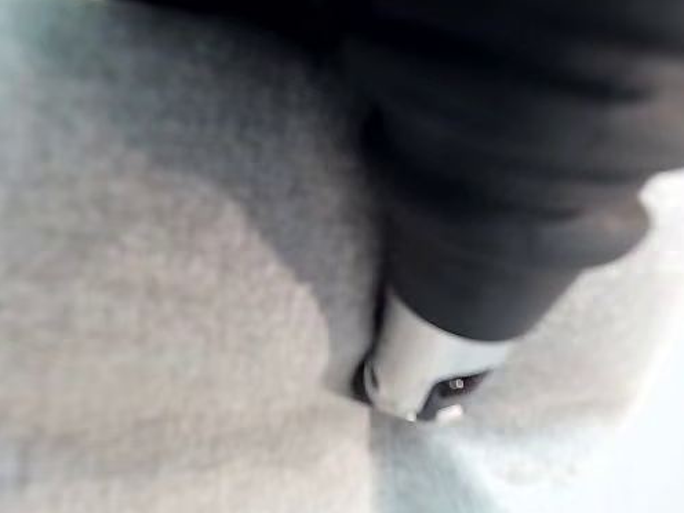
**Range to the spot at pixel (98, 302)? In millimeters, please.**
68 millimeters

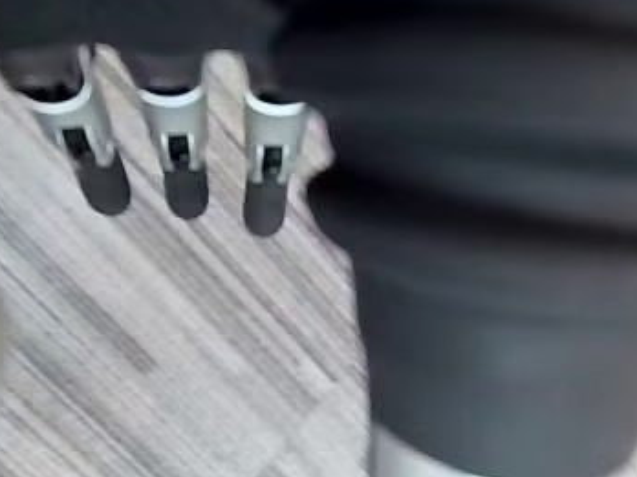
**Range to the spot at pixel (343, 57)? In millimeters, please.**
90 millimeters

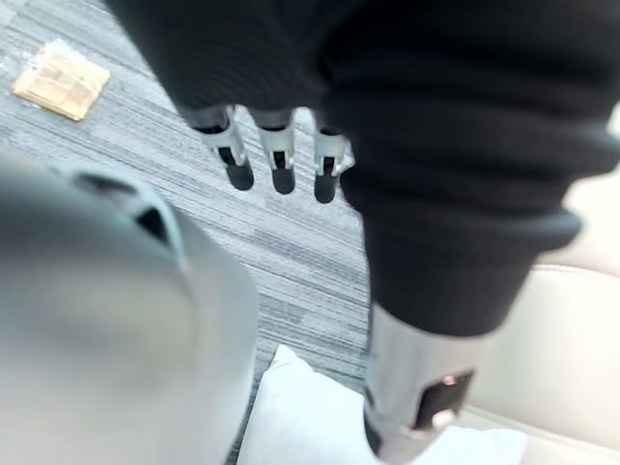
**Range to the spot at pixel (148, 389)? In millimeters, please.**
93 millimeters

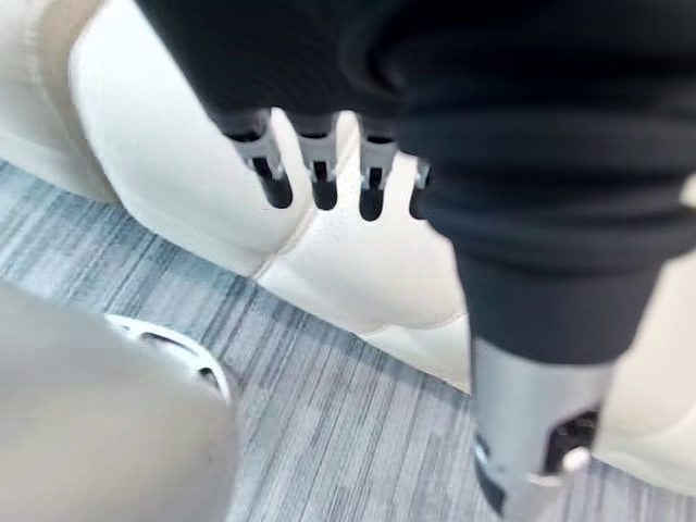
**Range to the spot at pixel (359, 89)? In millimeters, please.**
77 millimeters

